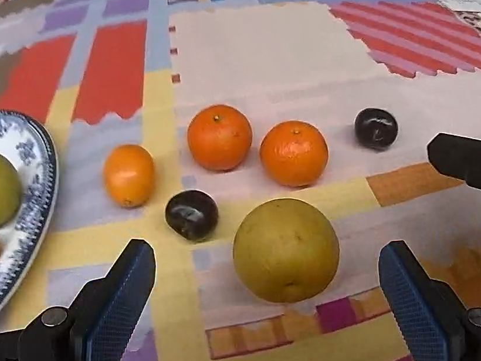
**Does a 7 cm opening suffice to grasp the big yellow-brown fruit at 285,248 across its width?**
yes

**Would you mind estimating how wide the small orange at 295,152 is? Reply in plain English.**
Approximately 3.9 cm.

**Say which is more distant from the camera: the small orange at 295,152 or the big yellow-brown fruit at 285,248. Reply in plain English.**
The small orange is the farther one.

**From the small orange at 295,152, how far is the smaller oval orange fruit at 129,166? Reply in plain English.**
It comes to 9.3 cm.

